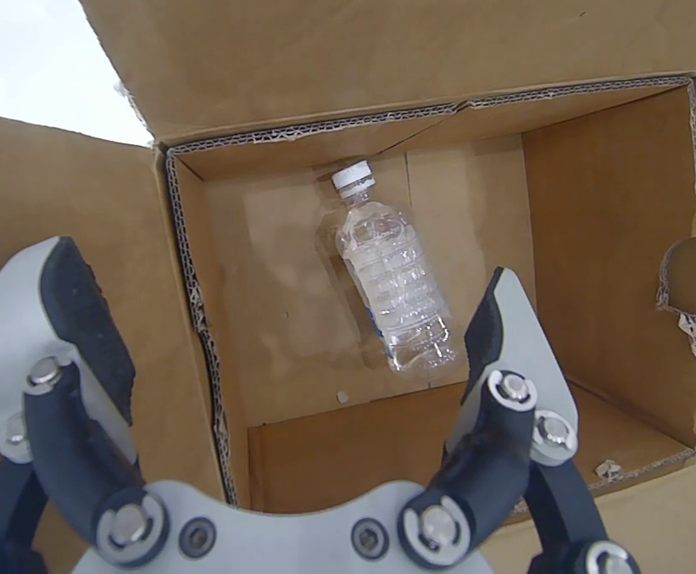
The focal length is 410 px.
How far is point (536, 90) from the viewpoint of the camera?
0.208 meters

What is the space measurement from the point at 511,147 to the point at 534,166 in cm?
2.6

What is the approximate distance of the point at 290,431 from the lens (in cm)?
35.0

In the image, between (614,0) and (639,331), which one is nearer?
(614,0)

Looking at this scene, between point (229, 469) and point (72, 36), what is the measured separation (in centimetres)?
33.9

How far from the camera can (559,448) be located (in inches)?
3.42

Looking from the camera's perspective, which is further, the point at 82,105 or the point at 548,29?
the point at 82,105

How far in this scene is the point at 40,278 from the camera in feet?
0.270

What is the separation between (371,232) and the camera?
33.2cm

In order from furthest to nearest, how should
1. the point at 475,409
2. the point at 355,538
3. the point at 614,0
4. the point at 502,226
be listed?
the point at 502,226, the point at 614,0, the point at 475,409, the point at 355,538

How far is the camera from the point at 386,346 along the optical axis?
0.342m

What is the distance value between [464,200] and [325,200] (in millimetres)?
129

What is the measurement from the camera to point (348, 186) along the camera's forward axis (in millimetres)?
314

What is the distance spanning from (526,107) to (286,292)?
22.0cm

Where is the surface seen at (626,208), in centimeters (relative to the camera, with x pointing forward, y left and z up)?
(29.9, -19.2, 5.4)

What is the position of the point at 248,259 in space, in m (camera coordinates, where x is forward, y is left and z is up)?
(0.337, 0.083, 0.023)

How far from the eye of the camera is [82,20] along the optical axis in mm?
273

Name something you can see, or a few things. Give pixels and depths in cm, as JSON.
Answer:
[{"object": "open brown cardboard box", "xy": [609, 242], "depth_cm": 32.0}, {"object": "white cap", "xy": [353, 180], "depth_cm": 31.1}]
